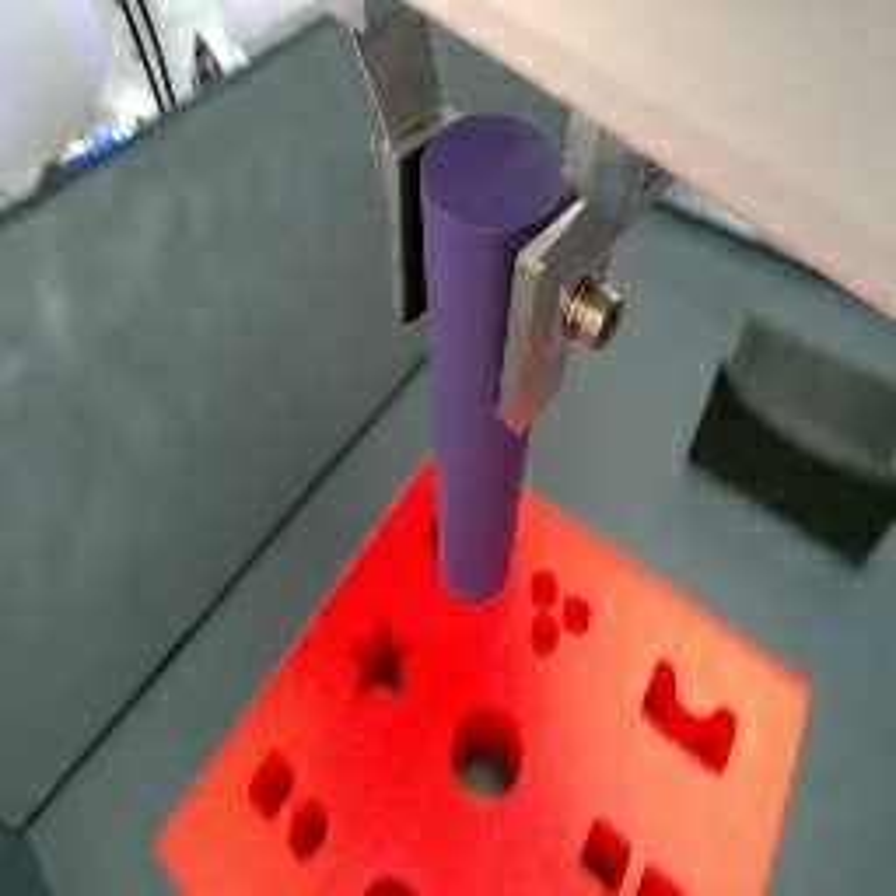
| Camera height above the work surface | 32.6 cm |
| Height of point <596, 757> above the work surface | 5.0 cm |
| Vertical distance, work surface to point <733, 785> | 5.0 cm |
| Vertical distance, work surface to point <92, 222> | 14.6 cm |
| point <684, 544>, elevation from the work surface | 0.0 cm |
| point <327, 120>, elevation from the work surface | 12.7 cm |
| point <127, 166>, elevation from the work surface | 15.5 cm |
